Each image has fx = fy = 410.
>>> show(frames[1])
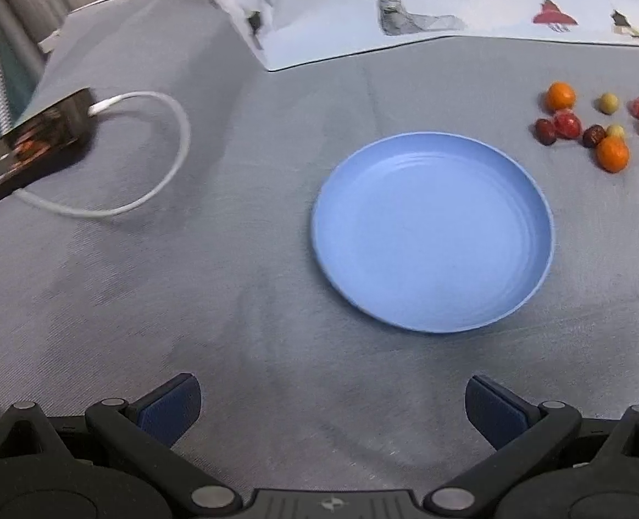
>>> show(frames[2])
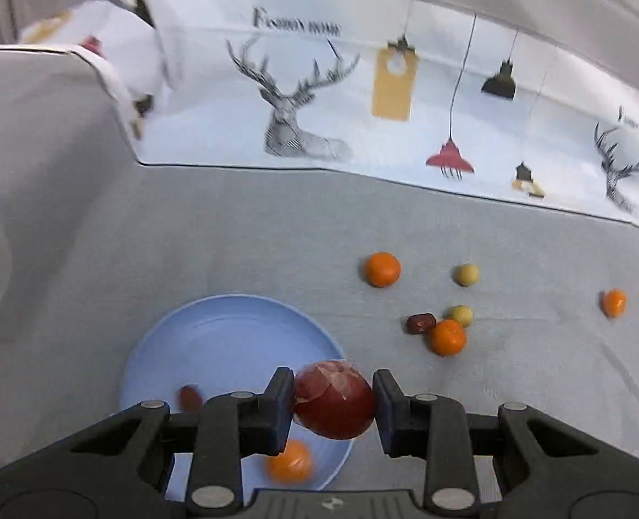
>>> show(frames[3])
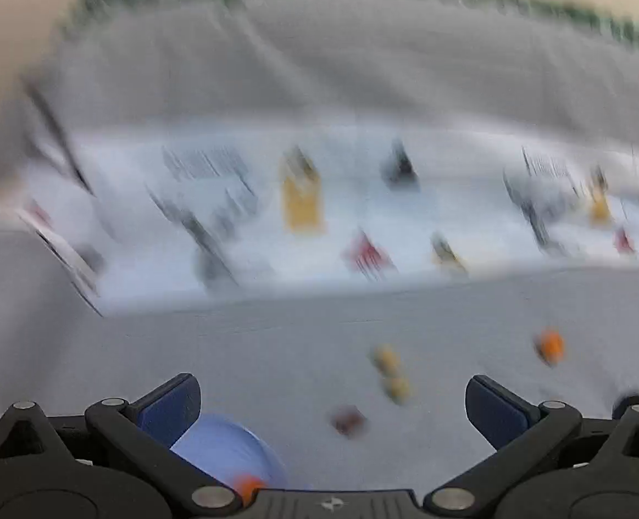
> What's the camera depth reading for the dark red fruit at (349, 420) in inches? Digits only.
18.0
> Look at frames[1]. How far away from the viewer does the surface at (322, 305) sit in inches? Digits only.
12.4
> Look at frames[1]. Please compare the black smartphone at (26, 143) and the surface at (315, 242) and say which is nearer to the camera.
black smartphone at (26, 143)
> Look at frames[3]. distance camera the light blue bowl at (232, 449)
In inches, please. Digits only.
16.2
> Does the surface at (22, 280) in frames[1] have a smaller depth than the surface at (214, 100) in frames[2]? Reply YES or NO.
YES
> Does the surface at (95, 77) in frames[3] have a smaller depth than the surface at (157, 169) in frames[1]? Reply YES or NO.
NO
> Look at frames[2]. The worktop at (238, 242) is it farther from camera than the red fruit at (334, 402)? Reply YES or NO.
YES
